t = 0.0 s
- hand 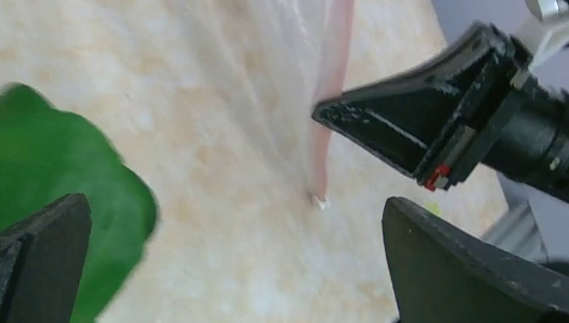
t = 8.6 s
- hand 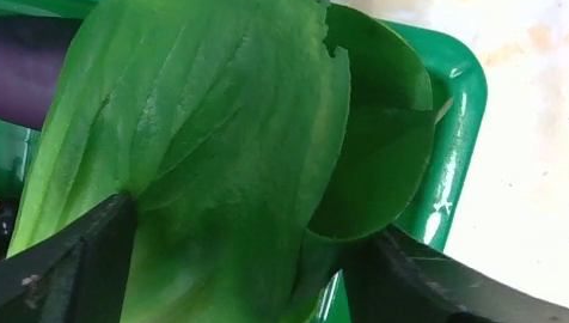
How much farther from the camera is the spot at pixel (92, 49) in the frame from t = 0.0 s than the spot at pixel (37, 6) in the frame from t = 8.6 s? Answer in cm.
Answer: 15.7 centimetres
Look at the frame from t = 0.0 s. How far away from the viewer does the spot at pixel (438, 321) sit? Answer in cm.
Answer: 11.3 centimetres
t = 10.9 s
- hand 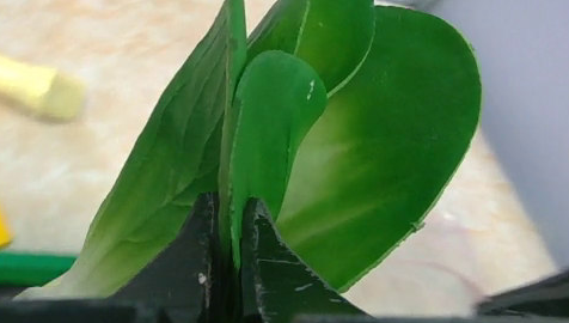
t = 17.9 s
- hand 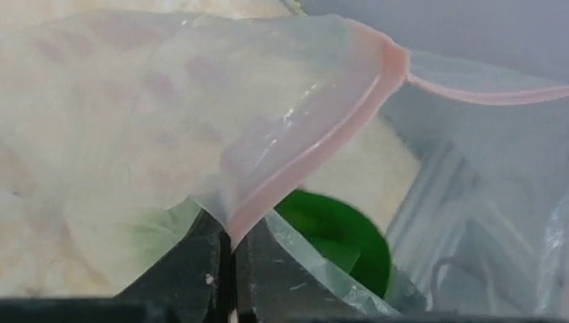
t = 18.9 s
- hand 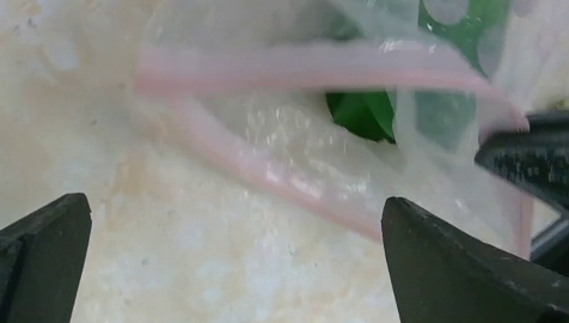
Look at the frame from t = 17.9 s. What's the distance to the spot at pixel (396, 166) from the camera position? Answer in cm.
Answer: 65.1 centimetres
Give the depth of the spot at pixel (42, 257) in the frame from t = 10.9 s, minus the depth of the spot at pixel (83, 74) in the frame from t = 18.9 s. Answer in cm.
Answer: 11.9 centimetres
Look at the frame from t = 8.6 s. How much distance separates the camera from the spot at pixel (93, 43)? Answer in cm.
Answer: 12.5 centimetres
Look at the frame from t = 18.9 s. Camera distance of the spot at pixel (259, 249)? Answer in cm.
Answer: 29.6 centimetres
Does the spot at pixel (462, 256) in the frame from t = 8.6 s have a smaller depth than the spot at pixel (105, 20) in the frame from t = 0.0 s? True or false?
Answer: true
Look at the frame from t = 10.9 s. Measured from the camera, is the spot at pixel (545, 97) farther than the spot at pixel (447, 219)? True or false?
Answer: true
